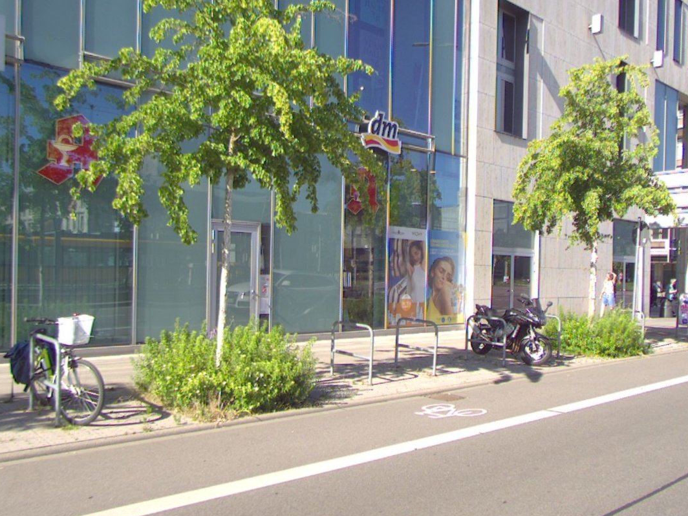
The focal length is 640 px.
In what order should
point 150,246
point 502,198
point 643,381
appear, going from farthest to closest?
point 502,198 > point 150,246 > point 643,381

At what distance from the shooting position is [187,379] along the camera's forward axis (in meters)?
7.26

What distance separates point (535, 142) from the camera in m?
16.2

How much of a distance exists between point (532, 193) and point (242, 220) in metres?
7.12

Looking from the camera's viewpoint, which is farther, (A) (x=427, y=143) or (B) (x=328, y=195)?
(A) (x=427, y=143)

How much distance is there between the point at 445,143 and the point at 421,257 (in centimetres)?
302

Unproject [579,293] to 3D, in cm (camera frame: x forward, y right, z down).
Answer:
(2143, 766, 112)

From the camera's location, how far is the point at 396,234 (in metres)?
15.8

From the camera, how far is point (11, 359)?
7.01 metres

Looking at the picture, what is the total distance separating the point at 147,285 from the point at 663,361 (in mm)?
9967

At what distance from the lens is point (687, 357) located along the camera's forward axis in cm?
1355

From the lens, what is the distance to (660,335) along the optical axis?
17.9 meters

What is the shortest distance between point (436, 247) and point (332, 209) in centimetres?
371

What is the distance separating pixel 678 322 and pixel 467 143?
10.0 m

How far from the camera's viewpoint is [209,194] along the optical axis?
1203 cm

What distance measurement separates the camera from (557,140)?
13909 mm

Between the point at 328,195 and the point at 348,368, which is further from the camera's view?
the point at 328,195

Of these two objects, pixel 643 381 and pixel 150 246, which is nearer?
pixel 643 381

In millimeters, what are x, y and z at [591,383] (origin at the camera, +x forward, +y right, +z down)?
(9886, 3745, 1841)

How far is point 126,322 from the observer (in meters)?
11.1

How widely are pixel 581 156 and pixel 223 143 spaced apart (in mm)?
9114

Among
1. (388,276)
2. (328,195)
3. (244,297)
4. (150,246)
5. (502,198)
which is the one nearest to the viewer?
(150,246)

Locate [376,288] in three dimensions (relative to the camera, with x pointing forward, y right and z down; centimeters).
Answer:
(2049, 102, 94)
